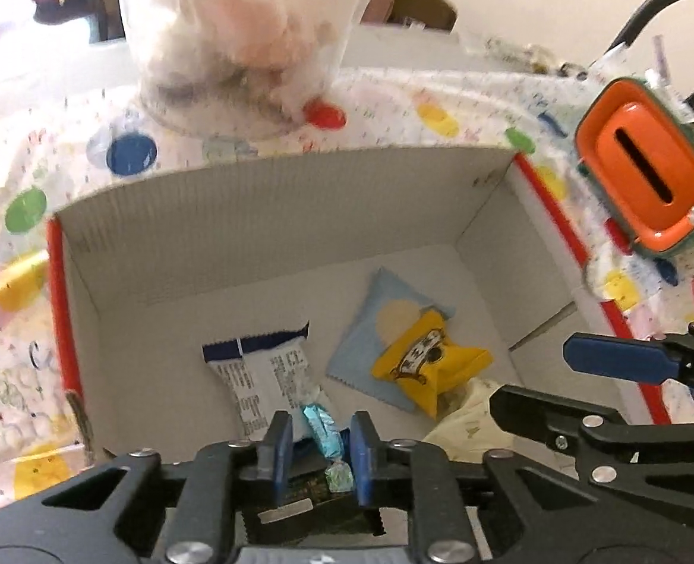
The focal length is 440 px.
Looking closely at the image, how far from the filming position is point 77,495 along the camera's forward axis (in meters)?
0.07

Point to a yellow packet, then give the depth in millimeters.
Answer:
(421, 366), 257 millimeters

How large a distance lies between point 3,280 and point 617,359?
367mm

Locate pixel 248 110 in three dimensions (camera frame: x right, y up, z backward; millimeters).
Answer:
(-86, 155, -372)

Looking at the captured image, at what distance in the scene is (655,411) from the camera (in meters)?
0.20

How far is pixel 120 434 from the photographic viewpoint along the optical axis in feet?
0.69

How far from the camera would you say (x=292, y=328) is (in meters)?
0.28

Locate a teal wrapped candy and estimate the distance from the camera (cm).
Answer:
(326,431), 22.8 cm

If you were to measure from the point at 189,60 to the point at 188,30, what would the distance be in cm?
3.4

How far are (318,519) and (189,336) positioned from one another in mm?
136

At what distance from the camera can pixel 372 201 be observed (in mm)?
271

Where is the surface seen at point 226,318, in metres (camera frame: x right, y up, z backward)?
(-0.077, -0.023, -0.276)

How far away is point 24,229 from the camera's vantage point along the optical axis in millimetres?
270

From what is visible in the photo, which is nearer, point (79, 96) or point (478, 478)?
point (478, 478)

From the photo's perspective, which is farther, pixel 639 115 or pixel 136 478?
pixel 639 115

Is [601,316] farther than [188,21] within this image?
No

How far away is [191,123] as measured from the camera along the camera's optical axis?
1.170 ft

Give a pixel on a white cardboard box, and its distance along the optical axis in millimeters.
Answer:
[267, 199], 233 millimeters

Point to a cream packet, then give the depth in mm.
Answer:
[463,425], 236 mm

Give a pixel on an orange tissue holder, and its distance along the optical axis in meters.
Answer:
(647, 182), 0.400 meters

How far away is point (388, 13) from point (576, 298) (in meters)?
0.64

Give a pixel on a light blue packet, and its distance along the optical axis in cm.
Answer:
(373, 325), 29.7 cm

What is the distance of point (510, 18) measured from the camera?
83.8 cm
